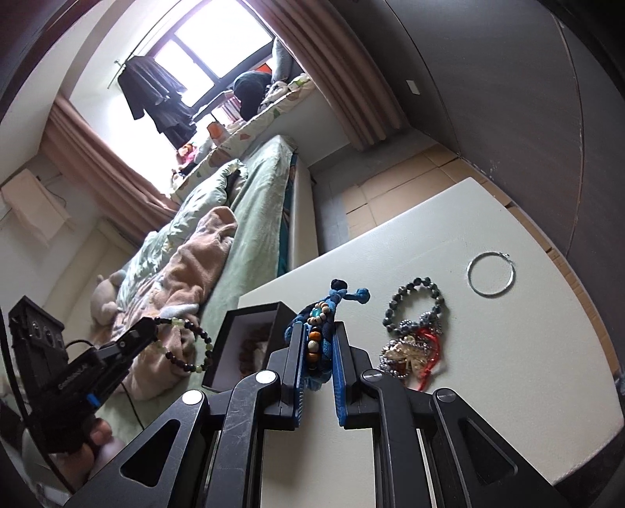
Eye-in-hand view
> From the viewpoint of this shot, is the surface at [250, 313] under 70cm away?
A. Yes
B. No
A
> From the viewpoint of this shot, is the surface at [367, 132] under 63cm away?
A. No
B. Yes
A
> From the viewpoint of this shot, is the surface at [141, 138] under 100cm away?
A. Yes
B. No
B
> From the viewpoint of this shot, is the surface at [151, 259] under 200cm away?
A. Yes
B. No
A
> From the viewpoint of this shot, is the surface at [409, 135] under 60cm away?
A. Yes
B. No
B
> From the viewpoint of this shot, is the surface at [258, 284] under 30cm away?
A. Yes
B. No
B
